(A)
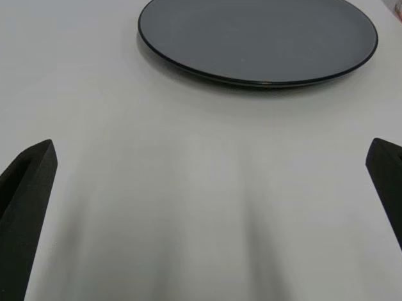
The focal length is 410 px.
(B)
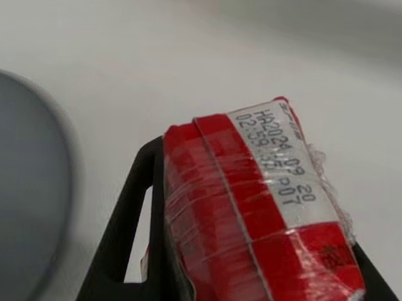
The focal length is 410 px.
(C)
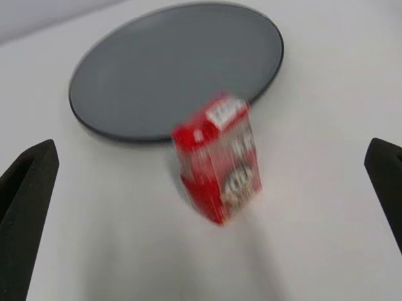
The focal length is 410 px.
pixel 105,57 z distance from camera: 47.4 cm.
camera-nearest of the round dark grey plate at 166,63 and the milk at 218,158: The milk.
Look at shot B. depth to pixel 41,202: 27.5 cm.
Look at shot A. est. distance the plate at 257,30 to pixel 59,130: 22.9 cm.
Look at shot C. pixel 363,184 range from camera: 30.3 cm.
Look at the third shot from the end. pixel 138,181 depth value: 26.3 cm.
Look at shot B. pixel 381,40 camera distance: 32.4 cm.
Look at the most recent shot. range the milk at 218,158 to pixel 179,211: 7.4 cm.
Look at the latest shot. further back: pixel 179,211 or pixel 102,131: Pixel 102,131.
